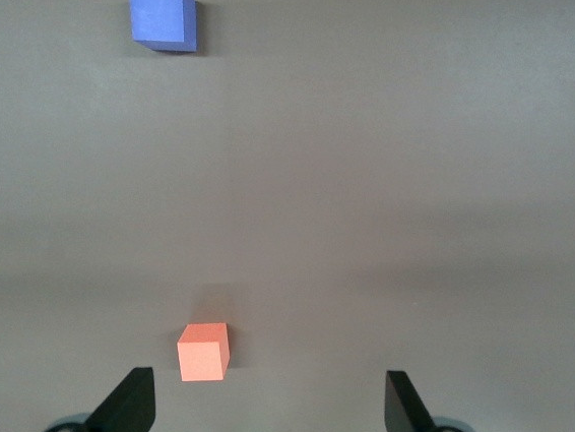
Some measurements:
Input: Determine the vertical component, in the gripper camera image, of the blue block at x=165, y=18's offset from the gripper's pointing line. I need it in m. Round it.
Output: It's 0.27 m up.
Input: what's the side-to-side gap from the fingers to the blue block at x=165, y=18
I need it in m. Round it.
Output: 0.14 m to the left, roughly.
Input: For alignment with the orange block at x=202, y=345, would you move the gripper left or right?
Output: My answer: left.
